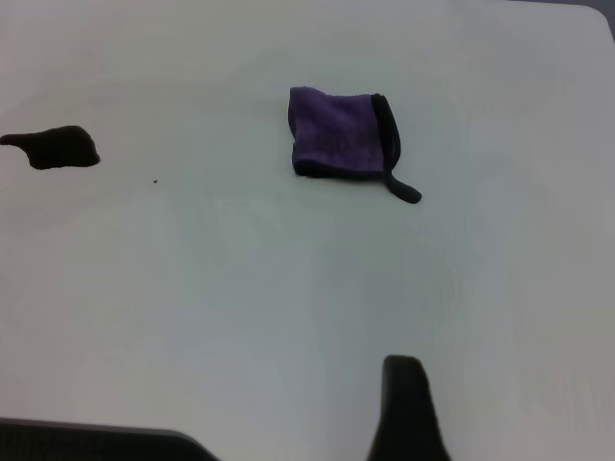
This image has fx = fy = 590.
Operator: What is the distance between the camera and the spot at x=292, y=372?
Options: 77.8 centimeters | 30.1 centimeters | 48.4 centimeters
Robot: 48.4 centimeters
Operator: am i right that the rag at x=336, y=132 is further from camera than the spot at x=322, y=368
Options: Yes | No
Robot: Yes
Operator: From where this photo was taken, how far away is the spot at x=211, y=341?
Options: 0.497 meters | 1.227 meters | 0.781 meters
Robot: 0.497 meters
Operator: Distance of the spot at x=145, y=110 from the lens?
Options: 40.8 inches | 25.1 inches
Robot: 25.1 inches
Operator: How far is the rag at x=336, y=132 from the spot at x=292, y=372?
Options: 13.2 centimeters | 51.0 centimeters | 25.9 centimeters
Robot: 25.9 centimeters
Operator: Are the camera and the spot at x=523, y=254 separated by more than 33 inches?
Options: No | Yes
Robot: No
